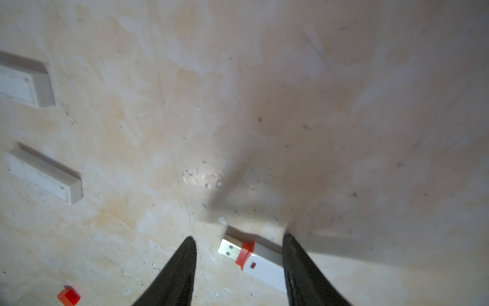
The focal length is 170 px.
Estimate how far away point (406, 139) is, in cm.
7.0
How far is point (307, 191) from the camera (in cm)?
8.7
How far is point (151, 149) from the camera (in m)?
0.10
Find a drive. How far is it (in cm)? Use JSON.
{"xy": [260, 260], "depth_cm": 10.5}
